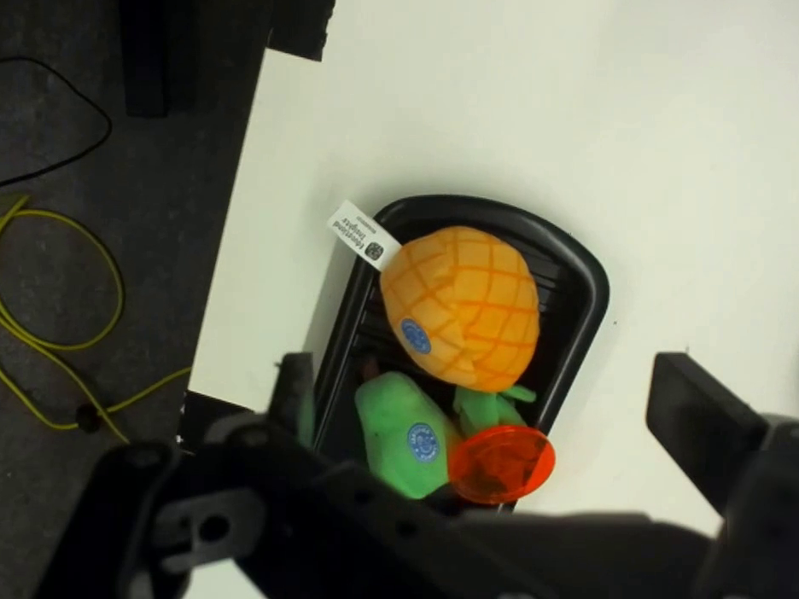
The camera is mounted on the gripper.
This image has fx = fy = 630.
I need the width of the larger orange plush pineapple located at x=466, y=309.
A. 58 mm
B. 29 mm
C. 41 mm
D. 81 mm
D.
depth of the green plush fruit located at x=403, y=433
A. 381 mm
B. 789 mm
A.
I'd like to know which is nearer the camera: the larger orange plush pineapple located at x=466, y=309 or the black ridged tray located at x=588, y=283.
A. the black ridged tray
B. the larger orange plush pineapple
B.
